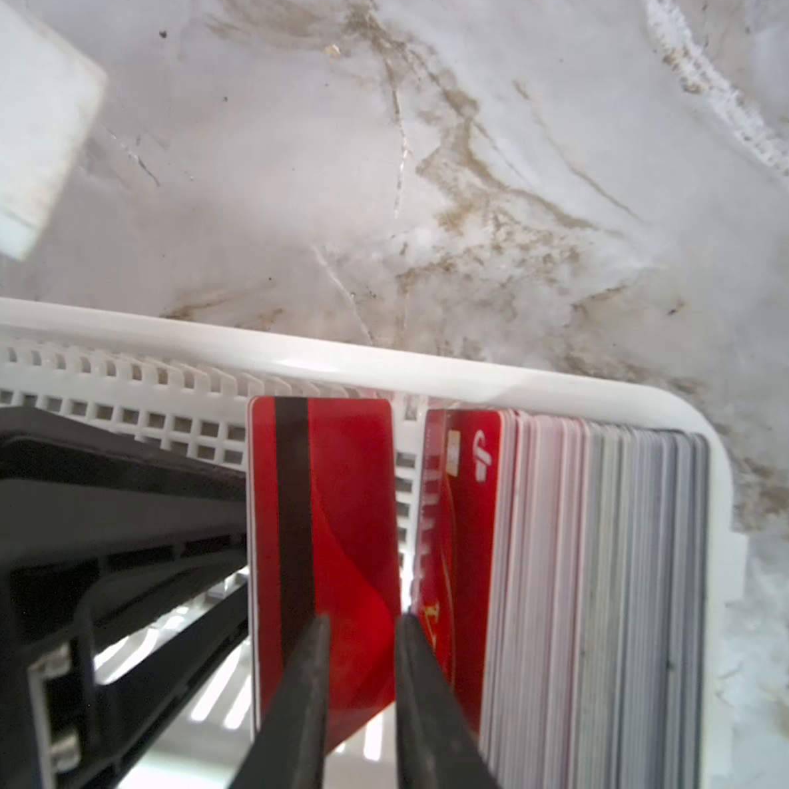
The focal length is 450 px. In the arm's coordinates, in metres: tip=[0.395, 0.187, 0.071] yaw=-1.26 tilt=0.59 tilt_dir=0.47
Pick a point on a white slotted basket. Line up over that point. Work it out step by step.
White slotted basket: at (152, 379)
Spot straight below the gripper: (365, 643)
Gap right in the image ≈ -0.080 m
Gap up in the image ≈ 0.059 m
Image right, in the arm's axes = (cos(yaw), sin(yaw)) = (cos(-1.26), sin(-1.26)) = (0.306, -0.952)
Image up, in the arm's axes = (-sin(yaw), cos(yaw)) = (0.952, 0.306)
Move = gap right · image right + gap up · image up = -0.080 · (0.306, -0.952) + 0.059 · (0.952, 0.306) = (0.032, 0.094) m
Goal = tip + move = (0.395, 0.187) + (0.032, 0.094) = (0.427, 0.281) m
Distance to move = √(0.032² + 0.094²) = 0.099 m
Already lined up (within 0.02 m)? 0.099 ≥ 0.02, so no
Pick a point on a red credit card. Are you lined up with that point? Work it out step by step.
Red credit card: at (321, 443)
Spot straight below the gripper: (365, 643)
Gap right in the image ≈ -0.009 m
Gap up in the image ≈ 0.040 m
Image right, in the arm's axes = (cos(yaw), sin(yaw)) = (cos(-1.26), sin(-1.26)) = (0.306, -0.952)
Image up, in the arm's axes = (-sin(yaw), cos(yaw)) = (0.952, 0.306)
Move = gap right · image right + gap up · image up = -0.009 · (0.306, -0.952) + 0.040 · (0.952, 0.306) = (0.035, 0.021) m
Goal = tip + move = (0.395, 0.187) + (0.035, 0.021) = (0.430, 0.208) m
Distance to move = √(0.035² + 0.021²) = 0.041 m
Lined up (within 0.02 m)? 0.041 ≥ 0.02, so no
